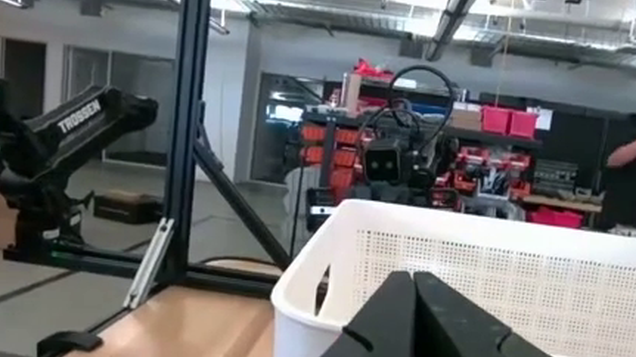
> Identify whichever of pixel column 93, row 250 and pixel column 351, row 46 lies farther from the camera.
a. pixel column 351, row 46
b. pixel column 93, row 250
a.
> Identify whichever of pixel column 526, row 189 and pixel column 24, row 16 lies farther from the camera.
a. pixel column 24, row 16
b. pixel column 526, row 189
a.
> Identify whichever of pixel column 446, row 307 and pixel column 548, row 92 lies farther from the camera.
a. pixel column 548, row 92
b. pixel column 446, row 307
a.
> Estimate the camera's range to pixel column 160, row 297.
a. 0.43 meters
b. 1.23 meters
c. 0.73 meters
c.
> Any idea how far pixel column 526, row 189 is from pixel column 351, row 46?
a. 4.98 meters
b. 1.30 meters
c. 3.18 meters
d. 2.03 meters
c.
